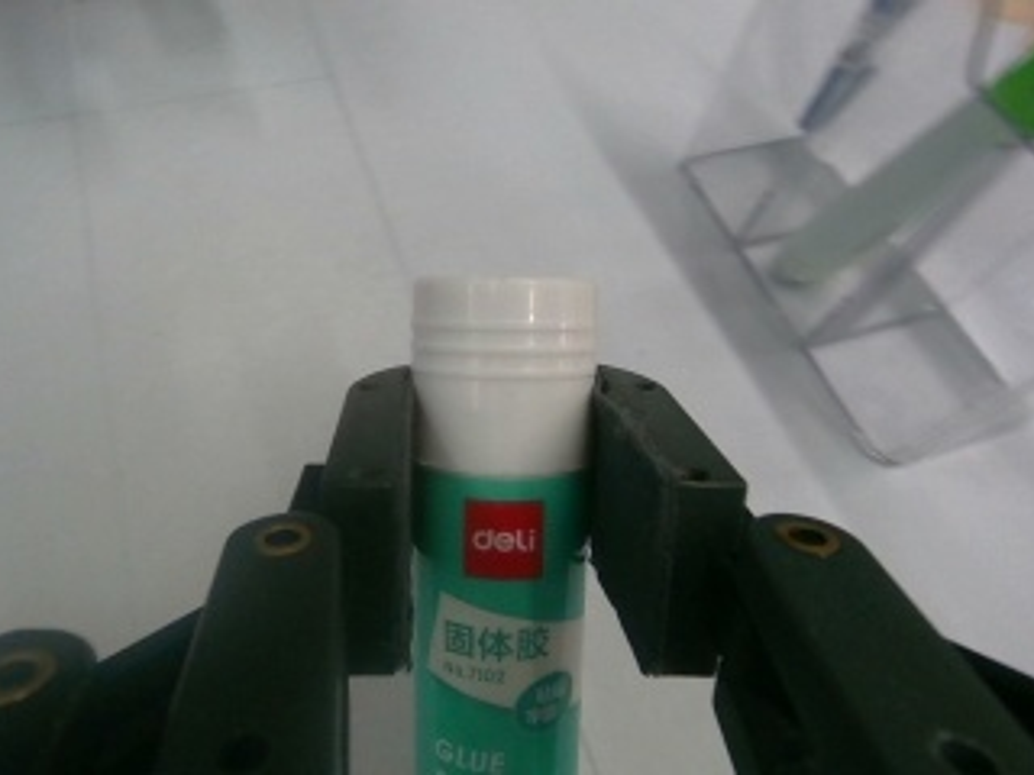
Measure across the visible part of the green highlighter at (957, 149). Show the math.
Real size ≈ 1.6 cm
Edge pixels: (939, 124), (980, 181)
Size in the image = √((980 - 939)² + (181 - 124)²) = 70 px
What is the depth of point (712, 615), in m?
0.073
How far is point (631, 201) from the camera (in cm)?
24.1
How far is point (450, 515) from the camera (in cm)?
9.1
